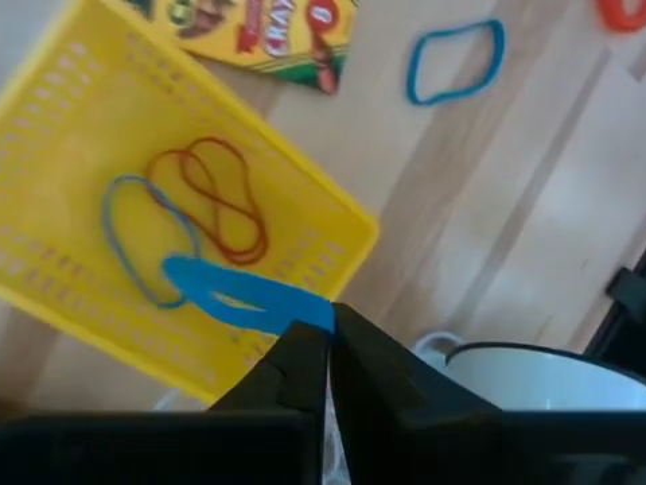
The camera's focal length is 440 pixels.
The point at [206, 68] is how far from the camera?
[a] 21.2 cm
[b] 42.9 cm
a
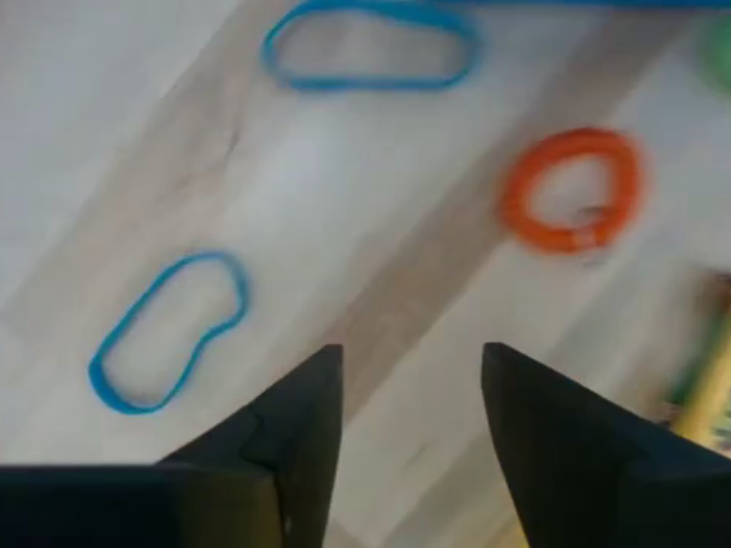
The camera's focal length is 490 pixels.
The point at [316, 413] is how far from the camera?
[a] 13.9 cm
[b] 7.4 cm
b
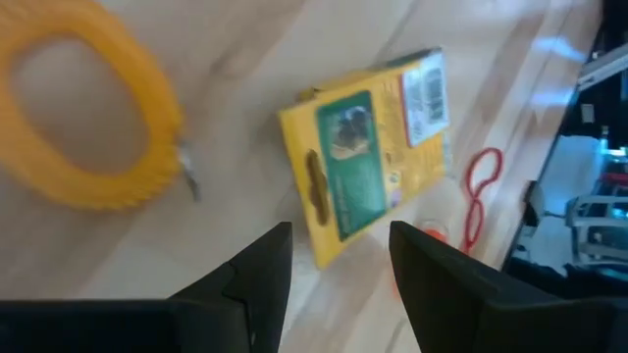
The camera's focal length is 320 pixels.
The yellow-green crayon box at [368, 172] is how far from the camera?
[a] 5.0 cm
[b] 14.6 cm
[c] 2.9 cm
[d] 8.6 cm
b
